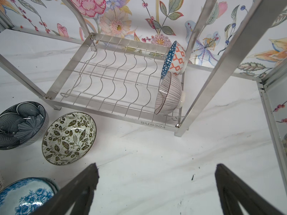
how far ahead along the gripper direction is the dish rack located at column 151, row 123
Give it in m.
approx. 0.190 metres
